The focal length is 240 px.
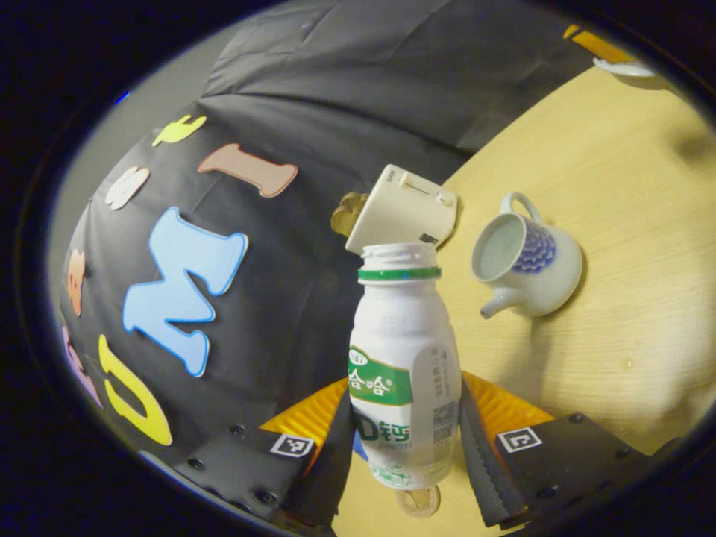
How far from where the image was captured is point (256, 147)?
2.088 ft

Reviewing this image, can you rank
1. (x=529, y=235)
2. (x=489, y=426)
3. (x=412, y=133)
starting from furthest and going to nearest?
(x=412, y=133) > (x=529, y=235) > (x=489, y=426)

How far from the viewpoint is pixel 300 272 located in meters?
0.550

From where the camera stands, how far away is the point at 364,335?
0.322ft

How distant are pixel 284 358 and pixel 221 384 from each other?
182 millimetres

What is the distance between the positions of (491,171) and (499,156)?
44 millimetres

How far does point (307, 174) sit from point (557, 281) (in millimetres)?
679

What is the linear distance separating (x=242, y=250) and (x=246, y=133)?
52.0cm

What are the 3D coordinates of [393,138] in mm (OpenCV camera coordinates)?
(92, -474, 660)

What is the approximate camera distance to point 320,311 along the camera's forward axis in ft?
1.755

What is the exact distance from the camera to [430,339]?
3.56 inches

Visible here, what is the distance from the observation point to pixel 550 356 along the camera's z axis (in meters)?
0.129

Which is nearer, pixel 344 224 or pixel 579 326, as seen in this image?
pixel 579 326

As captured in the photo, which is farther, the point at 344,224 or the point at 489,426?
the point at 344,224

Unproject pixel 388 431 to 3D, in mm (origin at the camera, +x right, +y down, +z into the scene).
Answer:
(10, 86, 87)

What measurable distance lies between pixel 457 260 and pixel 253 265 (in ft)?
1.422

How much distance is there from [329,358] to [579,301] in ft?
1.615

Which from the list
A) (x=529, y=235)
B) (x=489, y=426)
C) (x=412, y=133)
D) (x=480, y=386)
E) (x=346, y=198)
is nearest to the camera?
(x=489, y=426)

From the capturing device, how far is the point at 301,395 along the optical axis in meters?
0.458

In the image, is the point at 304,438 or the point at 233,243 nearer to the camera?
the point at 304,438

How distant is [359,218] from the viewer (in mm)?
439

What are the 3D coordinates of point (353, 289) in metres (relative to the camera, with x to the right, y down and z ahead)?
(-0.012, 0.057, 0.572)

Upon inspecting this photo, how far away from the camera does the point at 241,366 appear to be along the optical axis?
44.3cm
